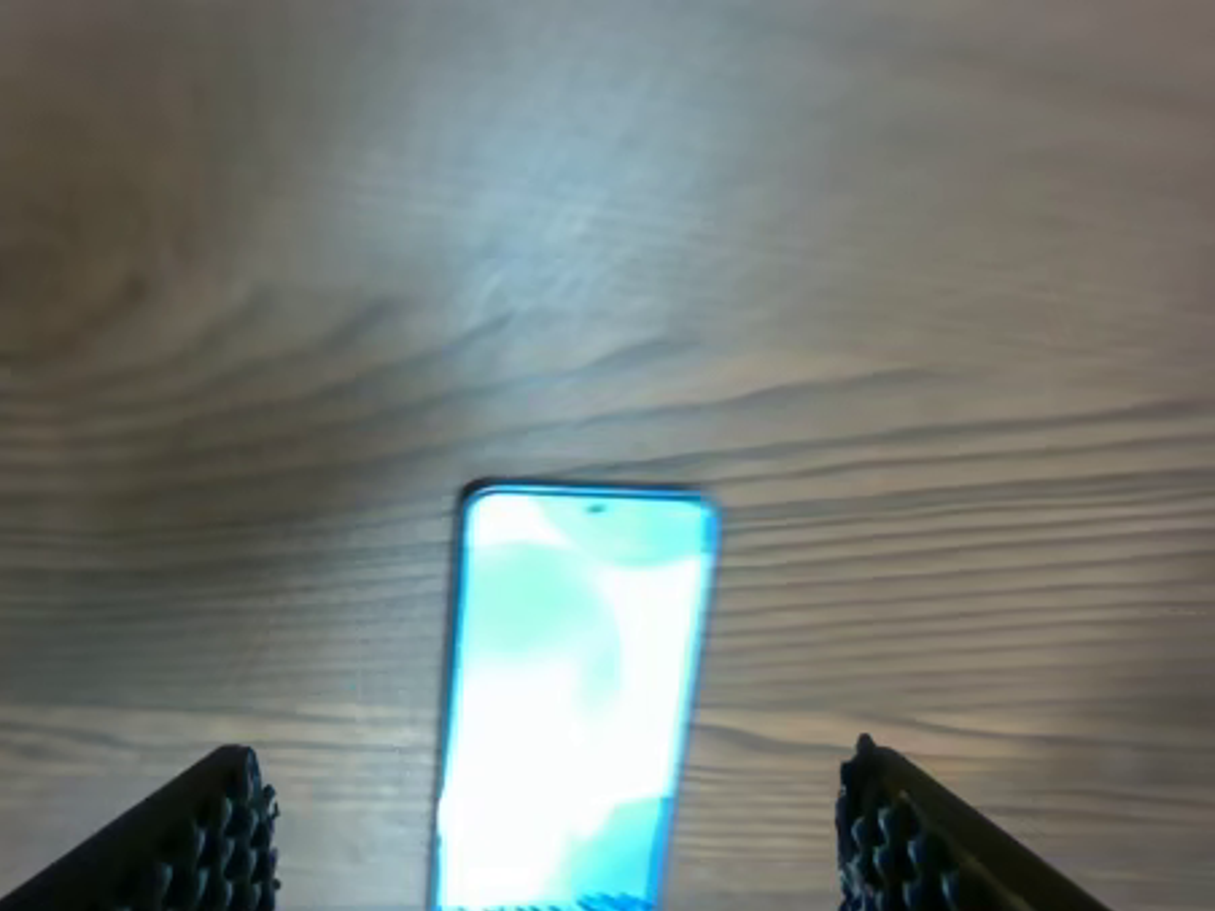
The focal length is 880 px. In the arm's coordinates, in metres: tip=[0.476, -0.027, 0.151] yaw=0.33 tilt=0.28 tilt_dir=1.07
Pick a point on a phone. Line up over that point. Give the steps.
Phone: at (585, 556)
Spot straight below the gripper: (410, 462)
Offset right in the picture ~ 0.048 m
Offset up in the picture ~ -0.028 m
Picture right, in the arm's axes = (cos(yaw), sin(yaw)) = (cos(0.33), sin(0.33)) = (0.946, 0.324)
Picture up, in the arm's axes = (-sin(yaw), cos(yaw)) = (-0.324, 0.946)
Move = offset right * picture right + offset up * picture up = 0.048 * (0.946, 0.324) + (-0.028) * (-0.324, 0.946) = (0.054, -0.011) m
New position = tip + move = (0.476, -0.027) + (0.054, -0.011) = (0.530, -0.038) m
Length of the move = sqrt(0.054**2 + (-0.011)**2) = 0.055 m
Lined up before moving (within 0.02 m)? 0.055 >= 0.02, so no
